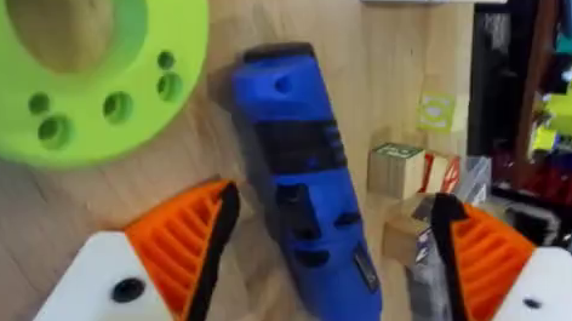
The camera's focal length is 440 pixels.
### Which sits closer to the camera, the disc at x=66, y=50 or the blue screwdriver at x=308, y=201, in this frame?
disc

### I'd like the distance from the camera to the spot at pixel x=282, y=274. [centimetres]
25.8

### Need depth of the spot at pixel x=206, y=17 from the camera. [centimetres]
15.7

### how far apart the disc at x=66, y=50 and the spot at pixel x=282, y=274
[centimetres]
16.6

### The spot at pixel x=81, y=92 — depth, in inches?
5.2

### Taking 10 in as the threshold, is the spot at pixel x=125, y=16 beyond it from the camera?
no

